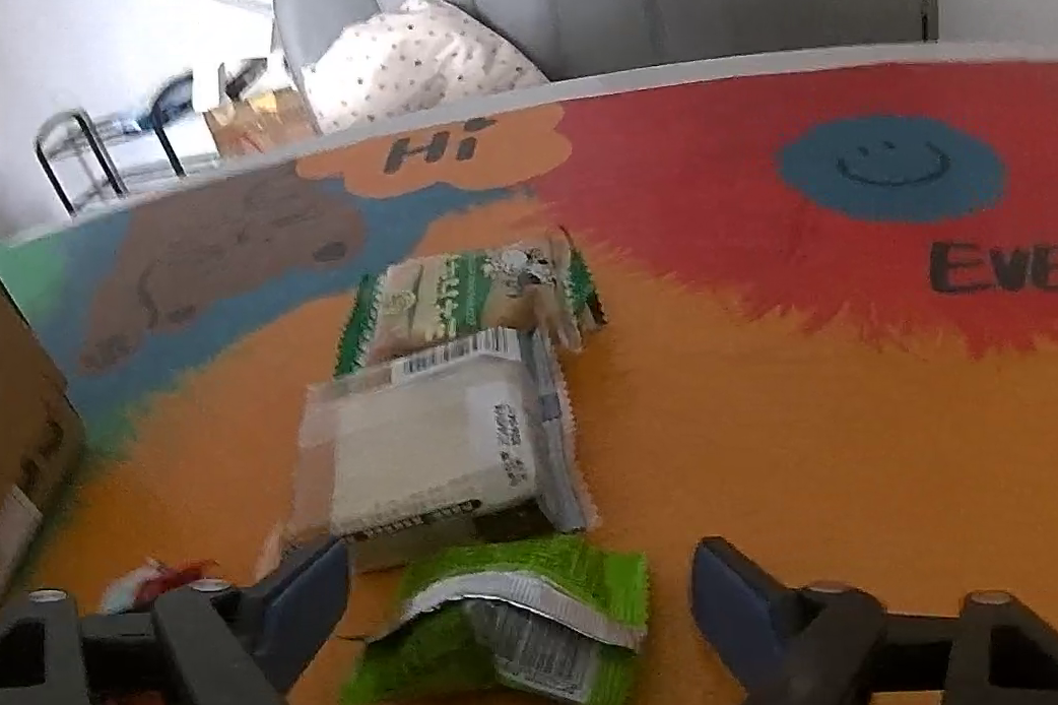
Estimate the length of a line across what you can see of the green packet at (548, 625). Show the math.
True size ≈ 5.2 cm
Opposite edges: (393, 618), (646, 630)
Size in the image = sqrt((646 - 393)^2 + (630 - 618)^2) = 253 px
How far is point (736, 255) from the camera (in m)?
0.251
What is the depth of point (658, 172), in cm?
30.7
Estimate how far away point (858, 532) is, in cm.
16.2
